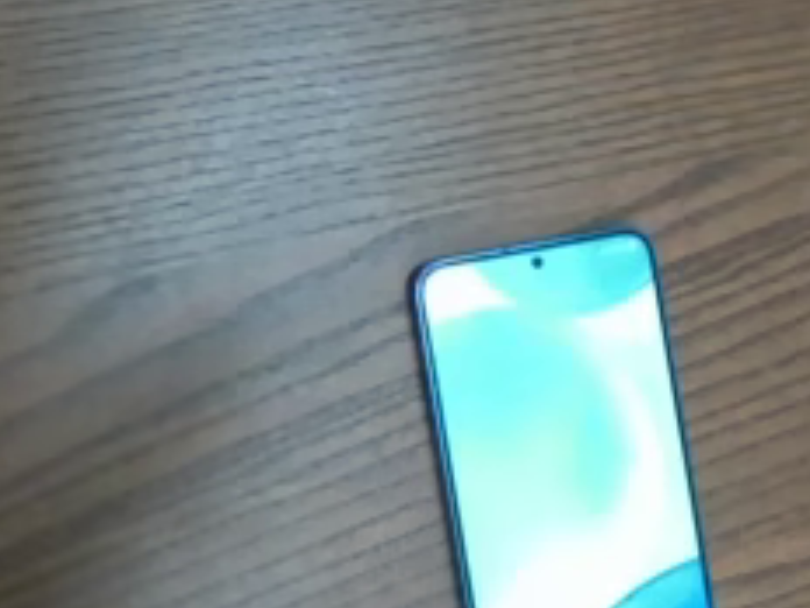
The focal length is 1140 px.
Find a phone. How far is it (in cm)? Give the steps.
Position in the image: (563, 438)
Endpoints: (455, 535), (693, 495)
Size in pixels = √((693 - 455)² + (535 - 495)²) = 241 px
Physical size ≈ 7.2 cm
Distance from the camera = focal length · physical size / size in pixels = 1140 · 7.2 / 241 = 34.1 cm
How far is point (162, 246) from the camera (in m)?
0.310
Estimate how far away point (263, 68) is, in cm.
31.8
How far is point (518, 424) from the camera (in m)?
0.321
